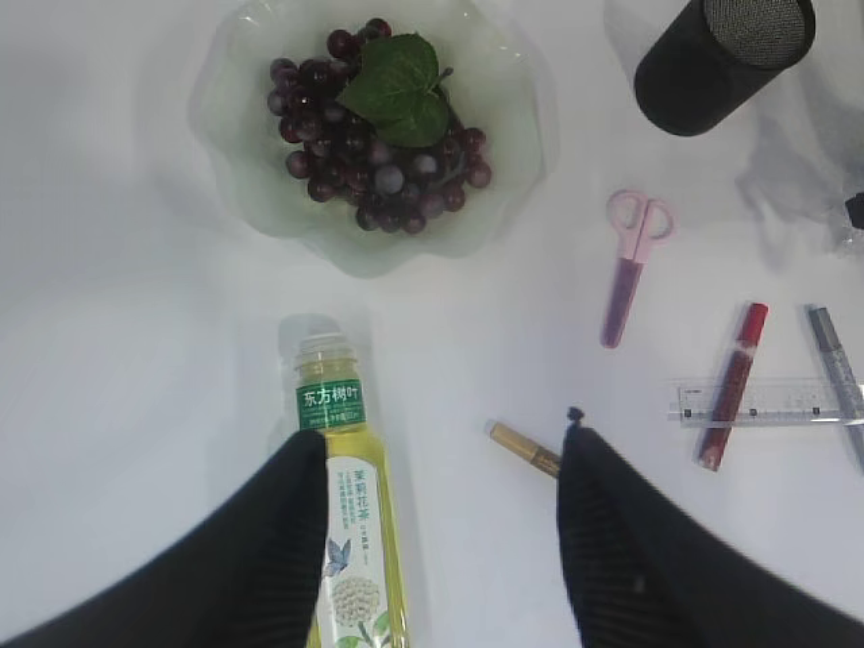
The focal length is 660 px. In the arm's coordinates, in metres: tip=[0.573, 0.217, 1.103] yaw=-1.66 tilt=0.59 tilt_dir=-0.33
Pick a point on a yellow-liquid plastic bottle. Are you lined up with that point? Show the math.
Yellow-liquid plastic bottle: pixel (361, 601)
Where the gripper would land: (362, 449)
Error right in the image ≈ 0.001 m
Error up in the image ≈ -0.082 m
Image right, in the arm's axes = (cos(yaw), sin(yaw)) = (cos(-1.66), sin(-1.66)) = (-0.089, -0.996)
Image up, in the arm's axes = (-sin(yaw), cos(yaw)) = (0.996, -0.089)
Move = error right × image right + error up × image up = 0.001 × (-0.089, -0.996) + (-0.082) × (0.996, -0.089) = (-0.082, 0.006) m
Goal = tip + move = (0.573, 0.217) + (-0.082, 0.006) = (0.491, 0.223) m
Length of the move = √((-0.082)² + 0.006²) = 0.082 m
Lined up (within 0.02 m)? 0.082 ≥ 0.02, so no
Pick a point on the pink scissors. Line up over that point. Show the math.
Pink scissors: pixel (643, 222)
Where the gripper would land: (362, 449)
Error right in the image ≈ 0.212 m
Error up in the image ≈ 0.172 m
Image right, in the arm's axes = (cos(yaw), sin(yaw)) = (cos(-1.66), sin(-1.66)) = (-0.089, -0.996)
Image up, in the arm's axes = (-sin(yaw), cos(yaw)) = (0.996, -0.089)
Move = error right × image right + error up × image up = 0.212 × (-0.089, -0.996) + 0.172 × (0.996, -0.089) = (0.152, -0.226) m
Goal = tip + move = (0.573, 0.217) + (0.152, -0.226) = (0.725, -0.009) m
Length of the move = √(0.152² + (-0.226)²) = 0.272 m
Already lined up (within 0.02 m)? 0.272 ≥ 0.02, so no
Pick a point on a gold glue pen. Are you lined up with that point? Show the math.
Gold glue pen: pixel (542, 458)
Where the gripper would land: (362, 449)
Error right in the image ≈ 0.124 m
Error up in the image ≈ -0.005 m
Image right, in the arm's axes = (cos(yaw), sin(yaw)) = (cos(-1.66), sin(-1.66)) = (-0.089, -0.996)
Image up, in the arm's axes = (-sin(yaw), cos(yaw)) = (0.996, -0.089)
Move = error right × image right + error up × image up = 0.124 × (-0.089, -0.996) + (-0.005) × (0.996, -0.089) = (-0.016, -0.123) m
Goal = tip + move = (0.573, 0.217) + (-0.016, -0.123) = (0.557, 0.094) m
Length of the move = √((-0.016)² + (-0.123)²) = 0.124 m
Lined up (within 0.02 m)? 0.124 ≥ 0.02, so no
